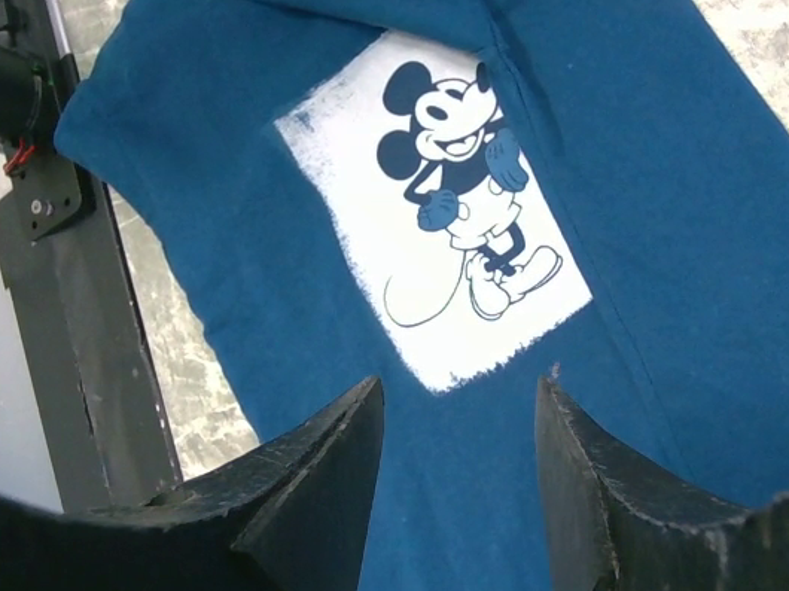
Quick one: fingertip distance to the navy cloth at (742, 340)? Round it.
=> 15 centimeters.
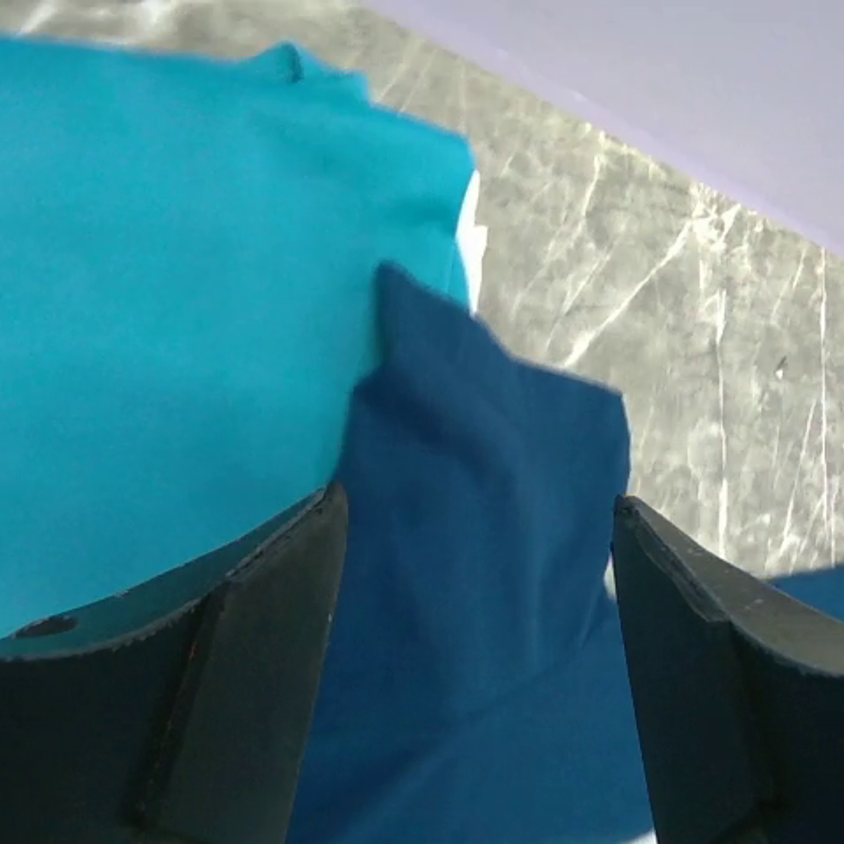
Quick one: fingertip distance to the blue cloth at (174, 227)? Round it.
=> 14 centimeters.
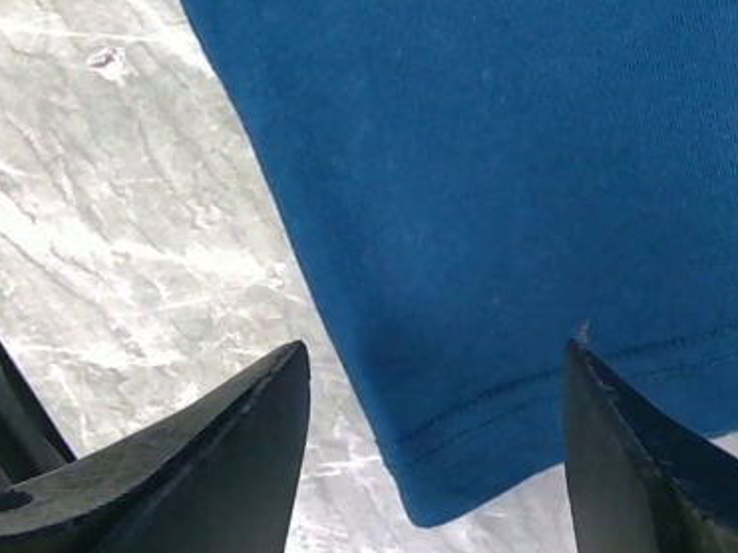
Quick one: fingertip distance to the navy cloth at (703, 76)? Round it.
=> 7 centimeters.
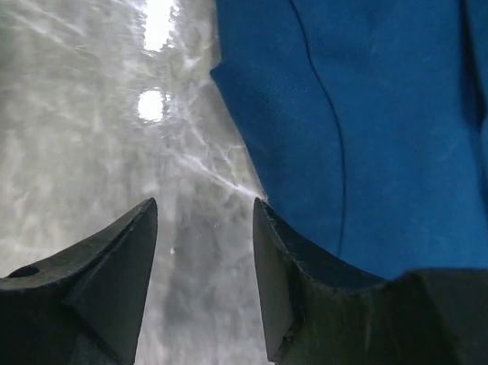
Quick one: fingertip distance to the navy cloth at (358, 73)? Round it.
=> 9 centimeters.
